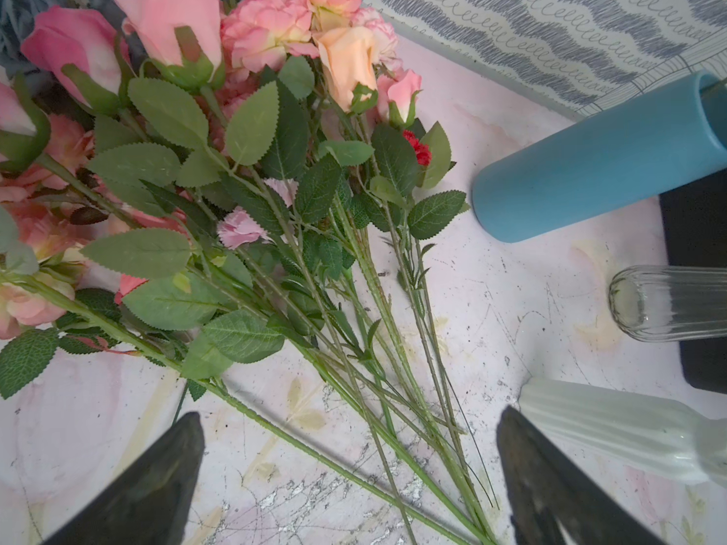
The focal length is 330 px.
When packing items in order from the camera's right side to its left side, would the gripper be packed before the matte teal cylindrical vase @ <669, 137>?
no
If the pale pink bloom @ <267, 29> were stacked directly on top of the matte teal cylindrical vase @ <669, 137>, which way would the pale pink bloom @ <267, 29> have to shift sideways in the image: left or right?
right
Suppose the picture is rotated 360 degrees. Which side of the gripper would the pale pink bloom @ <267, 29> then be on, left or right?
left
